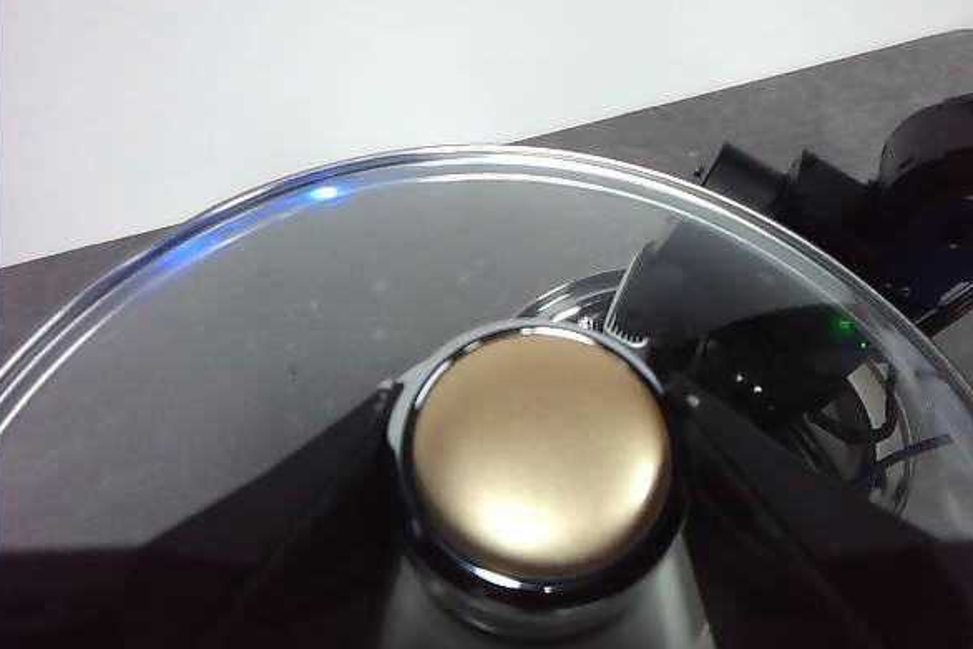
1. With the camera held level facing south, which way from centre lies the lid at (293, 302), west or east?
east
2. Turn the image a quarter turn anticlockwise: which of the lid at (293, 302) or the knob at (538, 455) is then nearer the left-hand edge?
the lid
3. If you removed whichever of the lid at (293, 302) or the knob at (538, 455) is further left in the image, which would remain?
the knob
4. If the two objects were slid sideways until they lined up along the camera's line of sight, which would be blocked from view, the lid at (293, 302) or the knob at (538, 455)?
the lid
